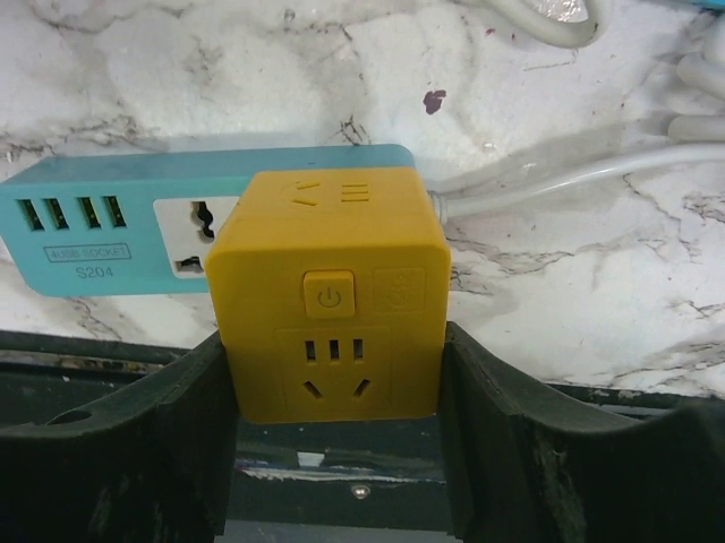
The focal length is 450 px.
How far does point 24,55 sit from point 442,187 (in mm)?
166

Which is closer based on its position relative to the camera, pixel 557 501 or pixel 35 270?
pixel 557 501

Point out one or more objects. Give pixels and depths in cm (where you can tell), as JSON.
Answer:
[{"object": "teal power strip", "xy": [108, 215], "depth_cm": 16.0}, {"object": "yellow cube adapter", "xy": [334, 266], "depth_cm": 10.3}, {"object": "white cable", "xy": [538, 190]}]

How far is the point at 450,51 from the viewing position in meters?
0.16

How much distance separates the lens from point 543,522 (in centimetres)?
6.8

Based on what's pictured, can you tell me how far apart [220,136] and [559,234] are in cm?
15.3

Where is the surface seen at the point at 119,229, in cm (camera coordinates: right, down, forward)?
(-9.1, -1.7, 16.3)

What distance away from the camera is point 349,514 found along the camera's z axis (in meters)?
0.31

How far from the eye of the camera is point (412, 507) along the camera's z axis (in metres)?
0.31

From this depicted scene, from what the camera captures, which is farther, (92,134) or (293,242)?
(92,134)

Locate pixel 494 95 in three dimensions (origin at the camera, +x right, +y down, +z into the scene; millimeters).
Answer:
(49, -69, 170)

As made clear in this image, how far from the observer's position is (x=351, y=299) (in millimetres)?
106

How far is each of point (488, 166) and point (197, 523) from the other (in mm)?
160

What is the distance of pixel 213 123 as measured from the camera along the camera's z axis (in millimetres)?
175

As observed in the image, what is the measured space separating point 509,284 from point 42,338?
9.59 inches

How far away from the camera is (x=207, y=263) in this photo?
0.10 meters

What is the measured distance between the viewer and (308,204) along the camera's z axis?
4.77 inches

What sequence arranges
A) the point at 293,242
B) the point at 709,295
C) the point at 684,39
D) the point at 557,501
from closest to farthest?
the point at 557,501
the point at 293,242
the point at 684,39
the point at 709,295
